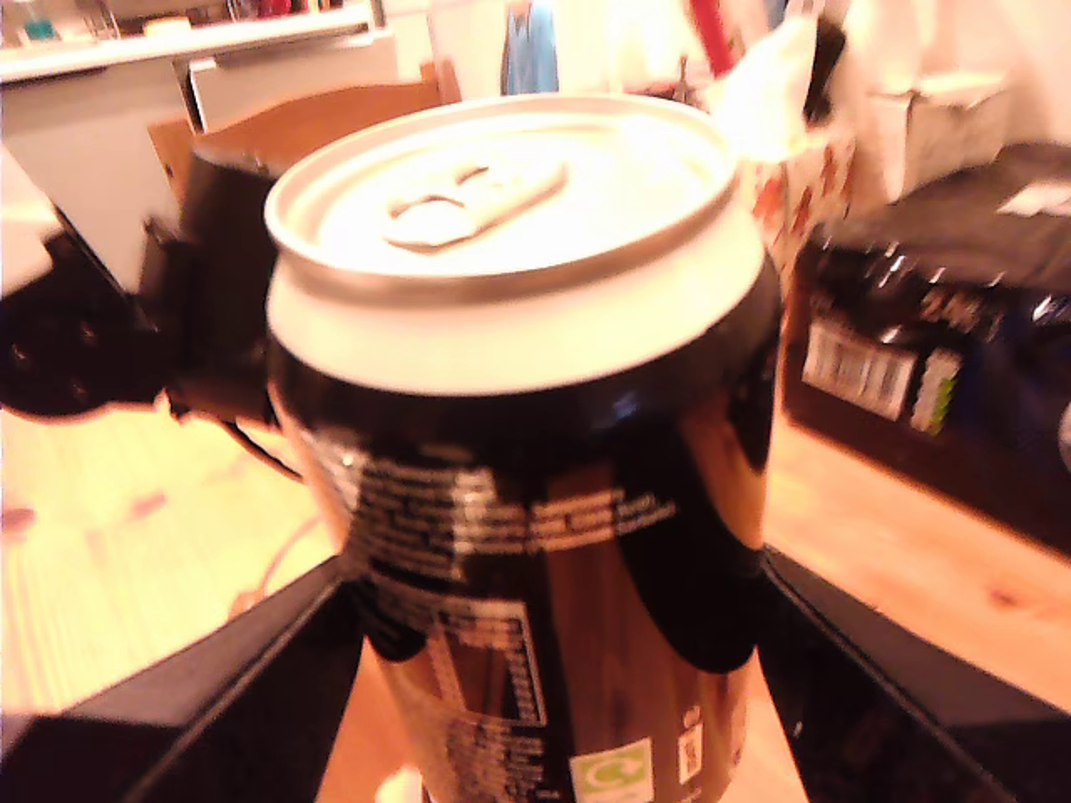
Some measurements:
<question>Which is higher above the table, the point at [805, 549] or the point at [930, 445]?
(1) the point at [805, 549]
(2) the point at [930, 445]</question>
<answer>2</answer>
